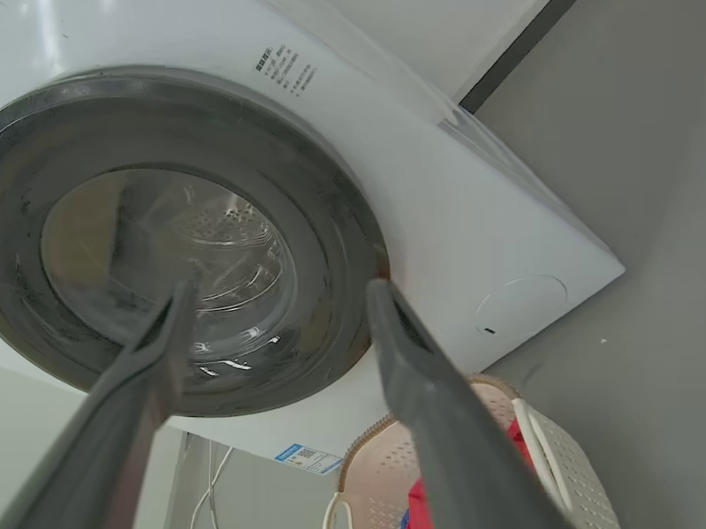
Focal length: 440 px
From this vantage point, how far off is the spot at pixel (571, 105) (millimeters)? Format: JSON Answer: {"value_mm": 834}
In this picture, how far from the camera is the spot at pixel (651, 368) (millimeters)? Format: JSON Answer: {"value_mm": 547}
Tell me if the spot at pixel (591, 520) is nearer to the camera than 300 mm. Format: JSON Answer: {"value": false}
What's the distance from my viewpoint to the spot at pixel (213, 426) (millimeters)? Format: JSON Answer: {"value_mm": 700}
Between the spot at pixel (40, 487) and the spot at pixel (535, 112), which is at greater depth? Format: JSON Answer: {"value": "spot at pixel (535, 112)"}
